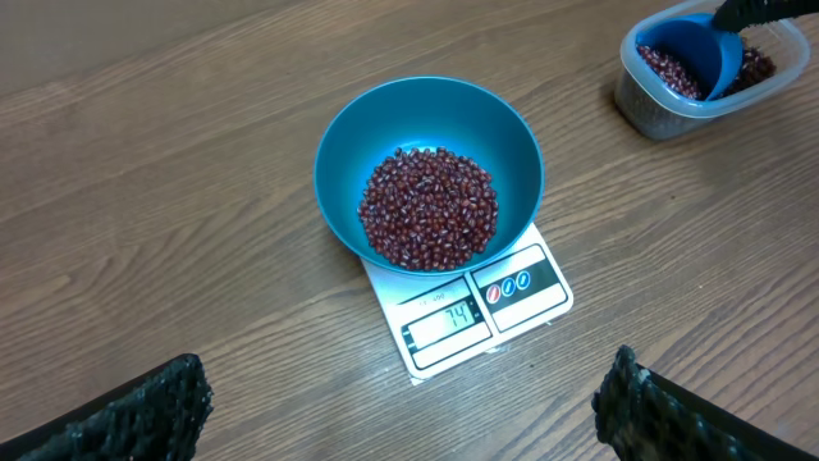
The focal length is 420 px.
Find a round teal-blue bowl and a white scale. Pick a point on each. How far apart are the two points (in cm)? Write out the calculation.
Round teal-blue bowl: at (422, 113), depth ≈ 36.1 cm
White scale: at (456, 314), depth ≈ 34.4 cm
Gap across the image ≈ 17.3 cm
Depth gap = 36.1 - 34.4 = 1.7 cm
Straight-line distance = √(gap across the image² + depth gap²) = √(17.3² + 1.7²) = 17.4 cm
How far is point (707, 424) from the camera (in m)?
0.065
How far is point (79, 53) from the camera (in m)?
0.492
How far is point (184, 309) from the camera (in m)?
0.367
